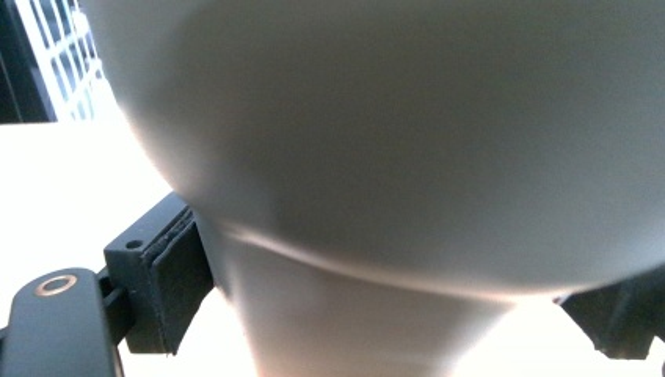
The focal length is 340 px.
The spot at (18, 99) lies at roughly 40.8 in from the camera.
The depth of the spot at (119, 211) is 13.1 in.
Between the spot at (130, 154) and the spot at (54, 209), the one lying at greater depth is the spot at (130, 154).
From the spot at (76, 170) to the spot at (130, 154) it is 2.5 in.
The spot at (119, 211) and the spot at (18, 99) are 42.2 in apart.
